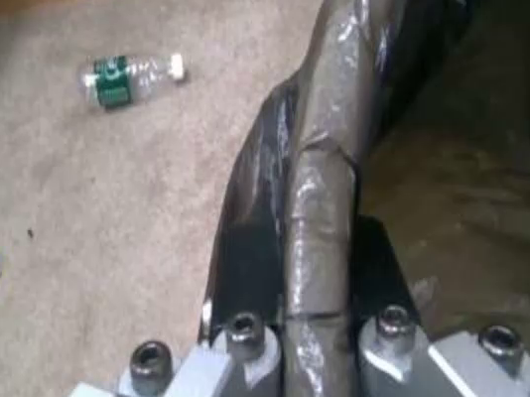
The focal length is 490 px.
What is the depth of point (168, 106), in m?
0.831
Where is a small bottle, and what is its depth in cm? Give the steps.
Pixel: (114, 82)
Edges: (83, 88), (184, 68)
Apparent size = √((184 - 83)² + (88 - 68)²) = 103 px
Real size ≈ 16.8 cm
Depth = focal length × real size / apparent size = 490 × 16.8 / 103 = 79.9 cm
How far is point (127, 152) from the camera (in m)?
0.783
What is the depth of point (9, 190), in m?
0.771
